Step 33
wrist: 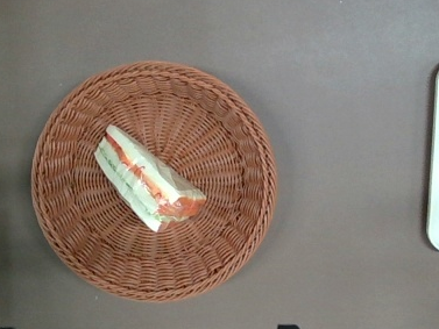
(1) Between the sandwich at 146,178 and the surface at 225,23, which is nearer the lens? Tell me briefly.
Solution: Looks like the sandwich at 146,178.
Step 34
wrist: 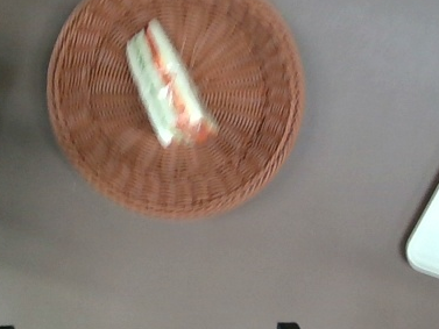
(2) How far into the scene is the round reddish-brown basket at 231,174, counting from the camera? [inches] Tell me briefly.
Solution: Looks like 22.5 inches.
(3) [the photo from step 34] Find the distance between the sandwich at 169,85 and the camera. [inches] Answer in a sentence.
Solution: It's roughly 18.3 inches from the lens.
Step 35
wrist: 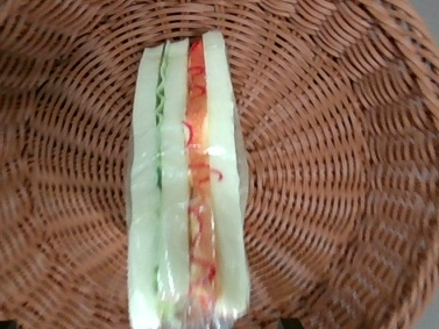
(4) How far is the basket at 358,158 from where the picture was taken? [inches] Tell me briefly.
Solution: Estimated at 11.0 inches.
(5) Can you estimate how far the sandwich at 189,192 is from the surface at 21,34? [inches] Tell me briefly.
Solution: Around 5.2 inches, point to point.
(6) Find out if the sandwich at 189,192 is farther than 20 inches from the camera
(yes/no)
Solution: no
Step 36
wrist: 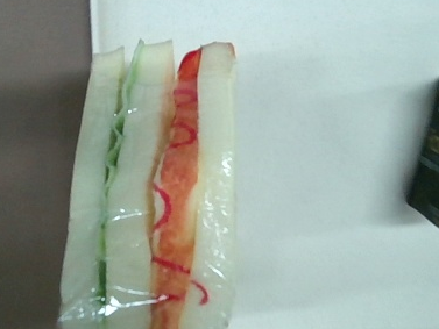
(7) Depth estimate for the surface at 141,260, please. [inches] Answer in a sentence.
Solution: Its depth is about 4.3 inches.
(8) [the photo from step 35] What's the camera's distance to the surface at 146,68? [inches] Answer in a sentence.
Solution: I'd say 9.5 inches.
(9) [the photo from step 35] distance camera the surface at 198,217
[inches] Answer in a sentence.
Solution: The camera is 7.4 inches from the surface at 198,217.
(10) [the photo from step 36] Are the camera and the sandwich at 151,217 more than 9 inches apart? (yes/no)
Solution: no
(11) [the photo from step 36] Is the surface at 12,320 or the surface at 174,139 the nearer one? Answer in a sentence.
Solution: The surface at 174,139 is closer.
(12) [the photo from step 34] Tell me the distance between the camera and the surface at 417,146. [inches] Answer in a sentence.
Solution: Its depth is about 23.4 inches.
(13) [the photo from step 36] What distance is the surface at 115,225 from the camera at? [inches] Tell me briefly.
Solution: Estimated at 4.4 inches.
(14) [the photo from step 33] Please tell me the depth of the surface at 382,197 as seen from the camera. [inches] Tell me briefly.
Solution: Around 24.3 inches.
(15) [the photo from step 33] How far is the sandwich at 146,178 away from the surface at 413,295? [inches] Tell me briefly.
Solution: Looks like 16.5 inches.
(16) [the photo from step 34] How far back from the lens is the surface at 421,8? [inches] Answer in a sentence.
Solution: That's 21.4 inches.
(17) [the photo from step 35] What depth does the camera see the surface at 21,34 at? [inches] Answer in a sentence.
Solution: The surface at 21,34 sits about 9.3 inches away.
